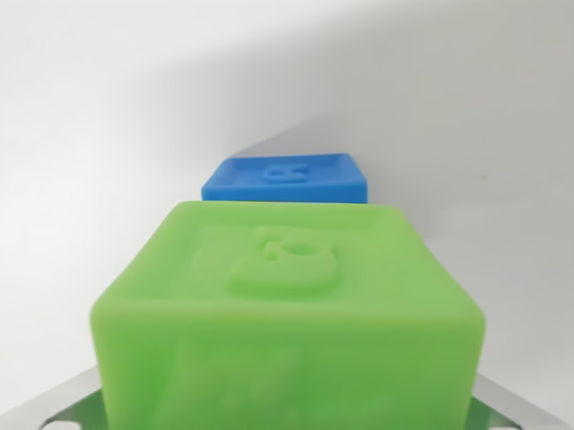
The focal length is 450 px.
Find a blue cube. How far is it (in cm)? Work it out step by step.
Location: (329, 178)
Edge pixels: (212, 175), (364, 178)
Size in pixels = sqrt((364 - 212)^2 + (178 - 175)^2) = 152 px
Physical size: about 5.4 cm
Depth = focal length * physical size / size in pixels = 450 * 5.4 / 152 = 16.0 cm
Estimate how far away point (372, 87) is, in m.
0.183
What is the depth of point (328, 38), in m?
0.177
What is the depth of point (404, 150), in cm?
19.0
